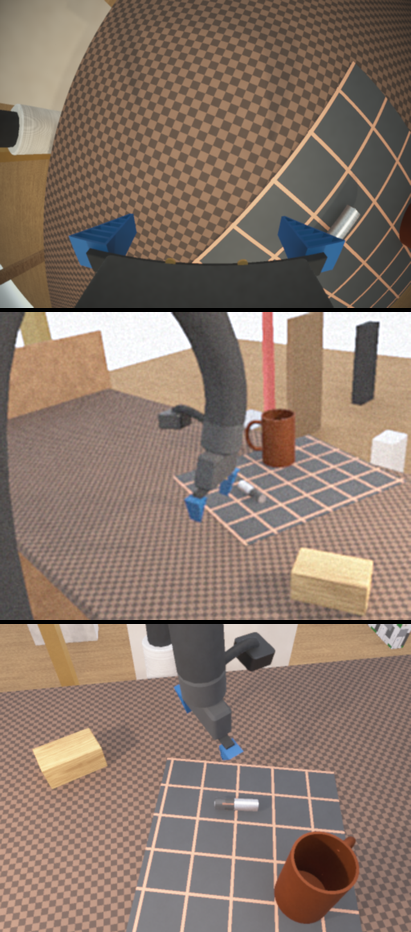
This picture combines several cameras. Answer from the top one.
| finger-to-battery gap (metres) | 0.13 |
